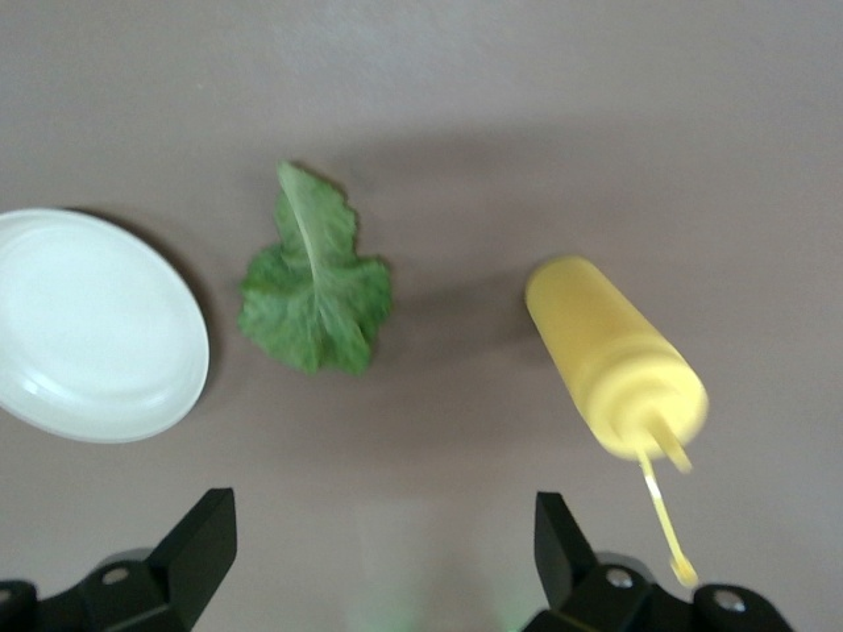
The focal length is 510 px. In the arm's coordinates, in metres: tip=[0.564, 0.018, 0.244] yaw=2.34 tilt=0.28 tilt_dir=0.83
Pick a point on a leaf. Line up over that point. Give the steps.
Leaf: at (318, 302)
Going straight down, the gripper lands at: (400, 266)
Gap right in the image ~ -0.065 m
Gap up in the image ~ -0.022 m
Image right, in the arm's axes = (cos(yaw), sin(yaw)) = (cos(2.34), sin(2.34)) = (-0.696, 0.718)
Image up, in the arm's axes = (-sin(yaw), cos(yaw)) = (-0.718, -0.696)
Move = gap right * image right + gap up * image up = -0.065 * (-0.696, 0.718) + (-0.022) * (-0.718, -0.696) = (0.061, -0.031) m
Goal = tip + move = (0.564, 0.018) + (0.061, -0.031) = (0.625, -0.013) m
Length of the move = sqrt(0.061**2 + (-0.031)**2) = 0.068 m
Lined up before moving (within 0.02 m)? 0.068 >= 0.02, so no
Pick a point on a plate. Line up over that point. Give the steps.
Plate: at (103, 335)
Going straight down, the gripper lands at: (400, 266)
Gap right in the image ~ -0.245 m
Gap up in the image ~ -0.052 m
Image right, in the arm's axes = (cos(yaw), sin(yaw)) = (cos(2.34), sin(2.34)) = (-0.696, 0.718)
Image up, in the arm's axes = (-sin(yaw), cos(yaw)) = (-0.718, -0.696)
Move = gap right * image right + gap up * image up = -0.245 * (-0.696, 0.718) + (-0.052) * (-0.718, -0.696) = (0.208, -0.140) m
Goal = tip + move = (0.564, 0.018) + (0.208, -0.140) = (0.772, -0.122) m
Length of the move = sqrt(0.208**2 + (-0.140)**2) = 0.251 m
Lined up before moving (within 0.02 m)? 0.251 >= 0.02, so no
